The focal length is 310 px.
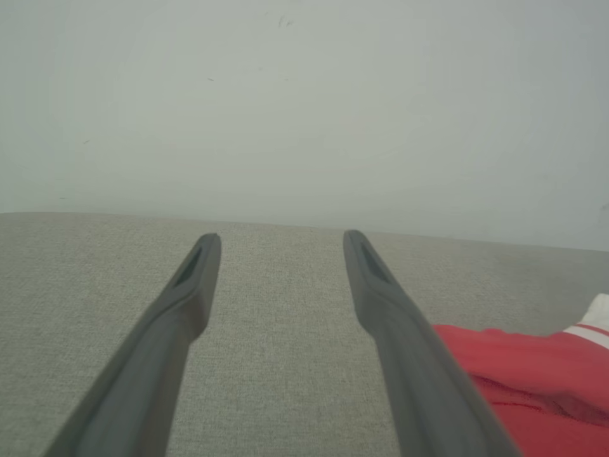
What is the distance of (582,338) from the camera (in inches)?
6.96

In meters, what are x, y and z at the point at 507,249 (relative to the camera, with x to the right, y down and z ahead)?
(0.304, 0.031, 0.466)

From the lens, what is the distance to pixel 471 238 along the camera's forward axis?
68.1 centimetres

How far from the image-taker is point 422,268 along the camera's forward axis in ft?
1.225

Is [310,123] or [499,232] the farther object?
[499,232]

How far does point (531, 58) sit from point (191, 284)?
0.663 m

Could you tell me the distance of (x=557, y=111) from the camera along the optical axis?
1.819 feet

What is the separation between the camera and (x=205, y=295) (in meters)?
0.084

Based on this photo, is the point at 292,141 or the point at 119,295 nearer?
the point at 119,295

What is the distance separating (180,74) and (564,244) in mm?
882

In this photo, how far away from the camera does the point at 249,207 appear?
1.936ft

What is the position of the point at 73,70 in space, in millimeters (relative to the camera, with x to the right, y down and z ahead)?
(-354, -243, 444)

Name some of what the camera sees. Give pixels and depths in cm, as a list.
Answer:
- garment [558,374]: 16.1 cm

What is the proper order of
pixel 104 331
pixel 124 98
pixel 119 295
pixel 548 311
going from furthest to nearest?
1. pixel 124 98
2. pixel 548 311
3. pixel 119 295
4. pixel 104 331

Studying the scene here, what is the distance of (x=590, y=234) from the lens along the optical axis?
712mm

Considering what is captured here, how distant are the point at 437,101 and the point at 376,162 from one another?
14.2cm

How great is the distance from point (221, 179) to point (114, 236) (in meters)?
0.236

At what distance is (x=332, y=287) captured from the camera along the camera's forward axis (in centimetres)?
31.8
